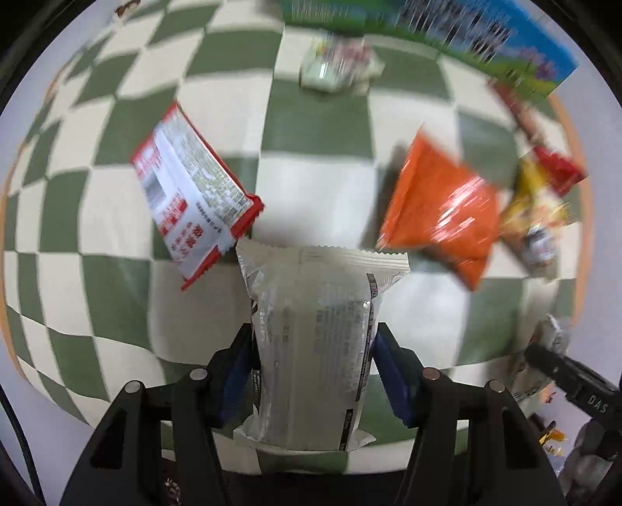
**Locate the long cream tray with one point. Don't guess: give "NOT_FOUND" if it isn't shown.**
NOT_FOUND

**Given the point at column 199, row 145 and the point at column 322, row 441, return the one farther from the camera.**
point at column 199, row 145

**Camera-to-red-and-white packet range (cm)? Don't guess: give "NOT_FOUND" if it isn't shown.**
15.3

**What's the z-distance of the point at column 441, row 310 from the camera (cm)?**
16.4

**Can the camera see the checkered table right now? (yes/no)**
Yes

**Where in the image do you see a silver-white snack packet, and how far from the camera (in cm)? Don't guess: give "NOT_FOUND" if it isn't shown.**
column 317, row 331, 8.7 cm

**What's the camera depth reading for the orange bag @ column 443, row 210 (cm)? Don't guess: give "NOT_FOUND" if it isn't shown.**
14.3

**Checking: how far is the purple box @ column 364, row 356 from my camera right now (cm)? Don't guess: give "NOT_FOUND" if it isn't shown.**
NOT_FOUND

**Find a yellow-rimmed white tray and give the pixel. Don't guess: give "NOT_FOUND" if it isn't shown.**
NOT_FOUND

